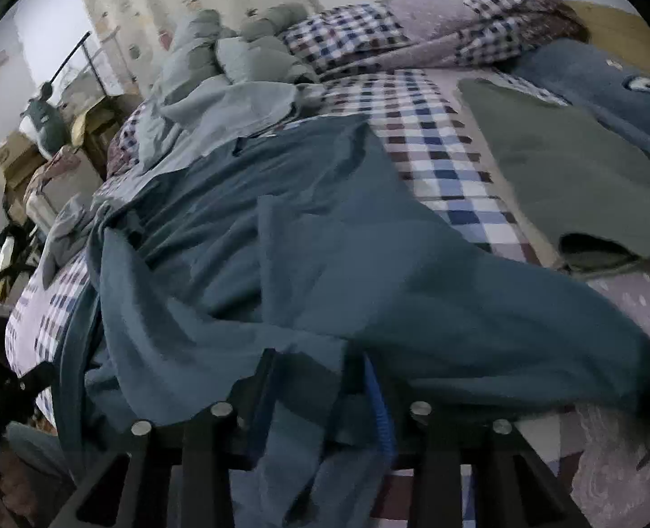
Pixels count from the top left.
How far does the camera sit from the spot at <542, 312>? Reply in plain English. I'd estimate 10.3 cm.
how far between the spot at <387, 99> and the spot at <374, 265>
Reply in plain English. It's about 45.6 cm.
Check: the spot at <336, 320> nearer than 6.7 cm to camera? no
